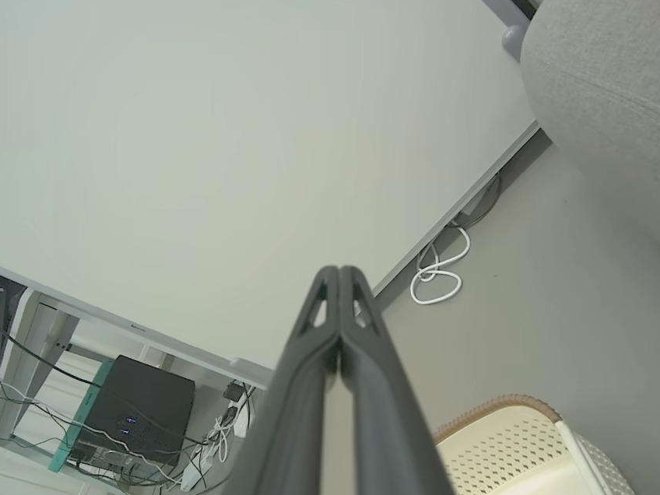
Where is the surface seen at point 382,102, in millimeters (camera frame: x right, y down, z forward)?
(92, -256, 668)

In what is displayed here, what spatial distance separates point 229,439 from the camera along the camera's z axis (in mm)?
1401

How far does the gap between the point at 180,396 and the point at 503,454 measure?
2.133 metres

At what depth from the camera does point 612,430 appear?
1.387 feet

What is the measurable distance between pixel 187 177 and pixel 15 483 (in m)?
2.597

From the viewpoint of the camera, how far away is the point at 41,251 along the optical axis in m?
0.796

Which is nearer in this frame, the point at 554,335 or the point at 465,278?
the point at 554,335

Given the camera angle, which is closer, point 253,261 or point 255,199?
point 255,199

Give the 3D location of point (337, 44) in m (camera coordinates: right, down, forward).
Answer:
(0.012, -0.329, 0.617)

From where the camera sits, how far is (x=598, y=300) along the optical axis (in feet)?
1.690

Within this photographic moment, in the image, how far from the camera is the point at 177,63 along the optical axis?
2.035ft

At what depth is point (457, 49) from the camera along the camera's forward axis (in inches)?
24.71

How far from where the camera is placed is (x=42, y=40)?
0.588 m

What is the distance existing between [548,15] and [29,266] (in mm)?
1007

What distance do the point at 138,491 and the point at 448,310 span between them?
2035mm

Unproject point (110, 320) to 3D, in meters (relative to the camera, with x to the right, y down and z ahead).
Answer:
(-0.527, 0.174, 0.908)

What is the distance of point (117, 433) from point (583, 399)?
6.301 ft

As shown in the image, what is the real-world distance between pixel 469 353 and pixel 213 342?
2.066ft

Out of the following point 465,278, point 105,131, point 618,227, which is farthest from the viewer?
point 465,278

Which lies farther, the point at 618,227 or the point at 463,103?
the point at 463,103

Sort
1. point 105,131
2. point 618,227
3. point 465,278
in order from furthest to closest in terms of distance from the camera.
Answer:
point 465,278, point 105,131, point 618,227

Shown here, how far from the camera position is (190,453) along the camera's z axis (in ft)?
5.733

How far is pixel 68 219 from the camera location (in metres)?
0.758
